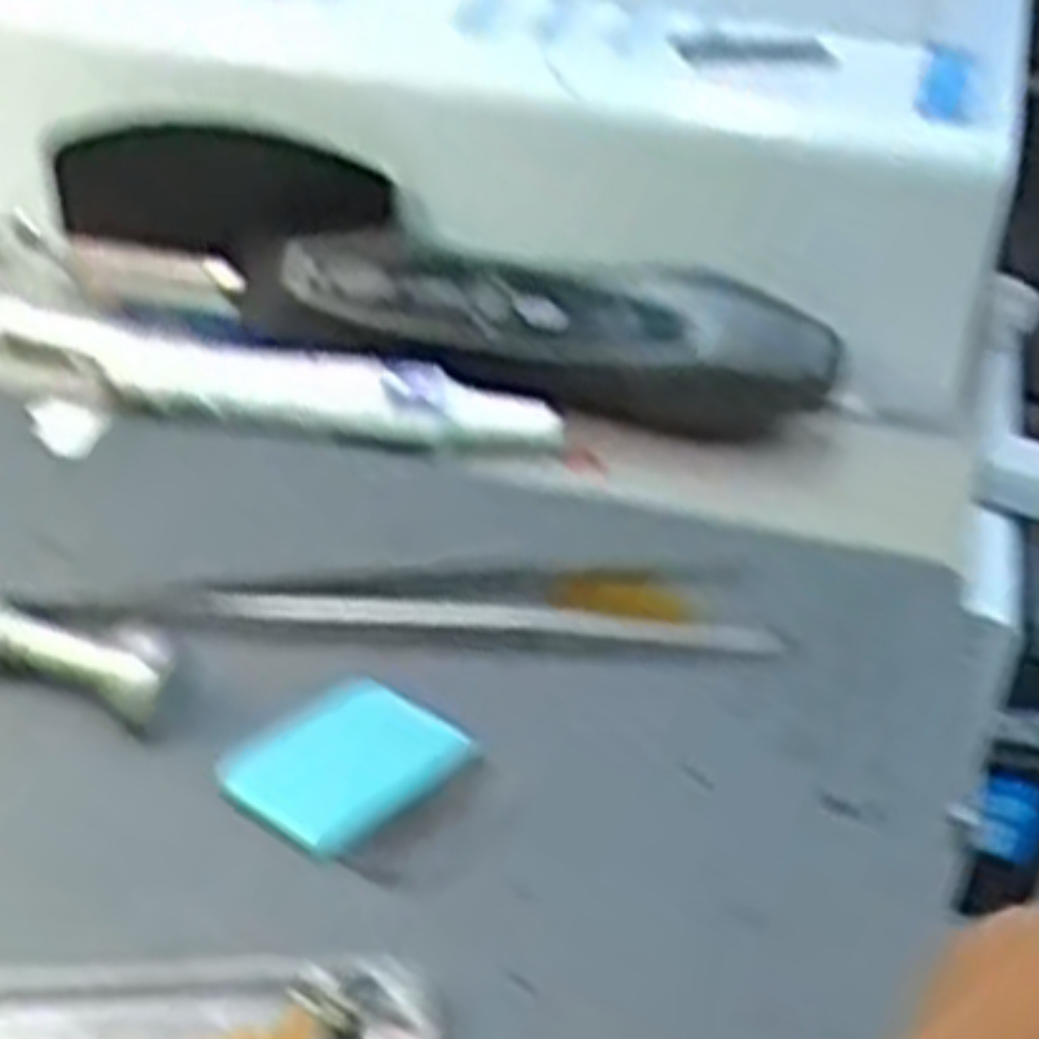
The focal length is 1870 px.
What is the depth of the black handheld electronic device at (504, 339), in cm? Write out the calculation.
Endpoints: (241, 269), (842, 369)
Physical size: about 14.4 cm
Size in the image = sqrt((842 - 241)^2 + (369 - 269)^2) = 609 px
Depth = focal length * physical size / size in the image = 1870 * 14.4 / 609 = 44.2 cm
